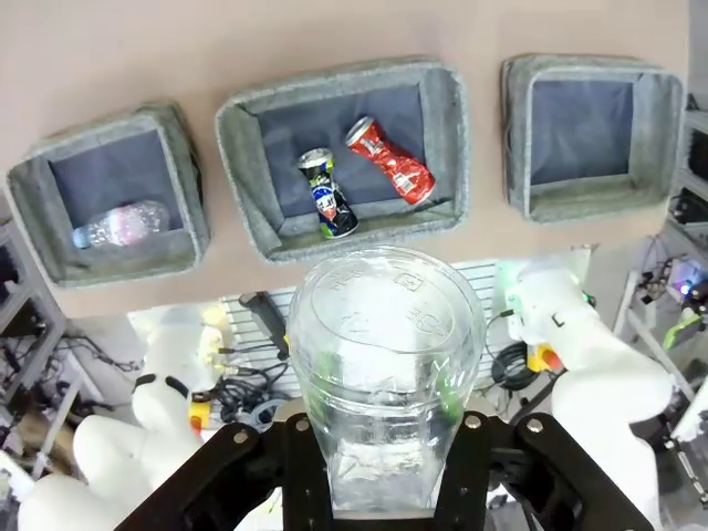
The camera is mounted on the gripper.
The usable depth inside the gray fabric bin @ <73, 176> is 7.3 cm.
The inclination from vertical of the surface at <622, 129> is 90 deg.
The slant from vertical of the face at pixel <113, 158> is 89 deg.
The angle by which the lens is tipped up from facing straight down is 33 deg.
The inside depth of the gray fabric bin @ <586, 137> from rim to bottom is 7.6 cm.
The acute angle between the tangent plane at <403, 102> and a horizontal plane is 1 deg.
